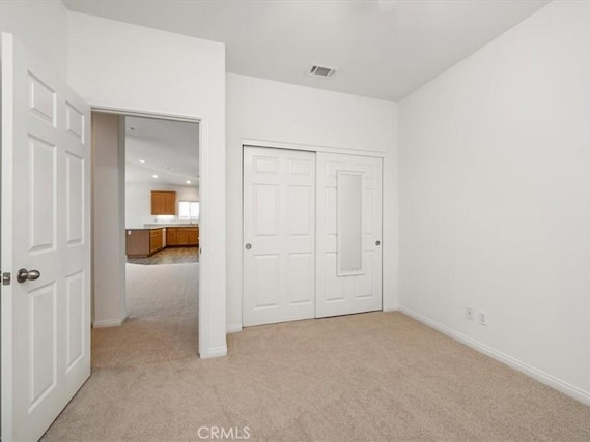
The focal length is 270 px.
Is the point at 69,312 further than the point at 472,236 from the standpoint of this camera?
No

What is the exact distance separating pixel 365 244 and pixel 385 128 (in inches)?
62.7

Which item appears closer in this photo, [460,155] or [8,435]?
[8,435]

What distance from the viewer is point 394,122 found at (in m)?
3.65

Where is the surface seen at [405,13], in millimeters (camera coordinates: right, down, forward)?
(873, -1623, 2083)

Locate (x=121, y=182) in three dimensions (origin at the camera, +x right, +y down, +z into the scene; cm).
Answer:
(-207, -46, 336)

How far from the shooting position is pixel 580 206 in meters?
1.76

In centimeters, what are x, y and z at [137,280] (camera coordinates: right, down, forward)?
(-316, 119, 561)

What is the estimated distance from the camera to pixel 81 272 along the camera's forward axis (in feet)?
6.54

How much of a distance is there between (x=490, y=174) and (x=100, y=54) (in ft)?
11.4

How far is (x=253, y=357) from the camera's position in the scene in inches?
94.6

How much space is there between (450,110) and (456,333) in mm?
2340

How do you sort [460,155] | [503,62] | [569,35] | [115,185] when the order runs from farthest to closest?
1. [115,185]
2. [460,155]
3. [503,62]
4. [569,35]

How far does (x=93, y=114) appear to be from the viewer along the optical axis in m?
3.23

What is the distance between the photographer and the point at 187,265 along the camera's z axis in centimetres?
726

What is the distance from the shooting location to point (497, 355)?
229 cm

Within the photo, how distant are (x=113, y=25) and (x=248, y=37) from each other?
1.07 metres

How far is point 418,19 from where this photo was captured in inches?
83.9

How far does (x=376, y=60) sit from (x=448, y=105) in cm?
91

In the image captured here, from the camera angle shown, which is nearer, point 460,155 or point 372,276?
point 460,155

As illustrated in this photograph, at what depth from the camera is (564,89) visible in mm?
1847

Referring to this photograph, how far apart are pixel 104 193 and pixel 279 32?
8.59ft

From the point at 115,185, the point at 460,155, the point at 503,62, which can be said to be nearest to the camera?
the point at 503,62
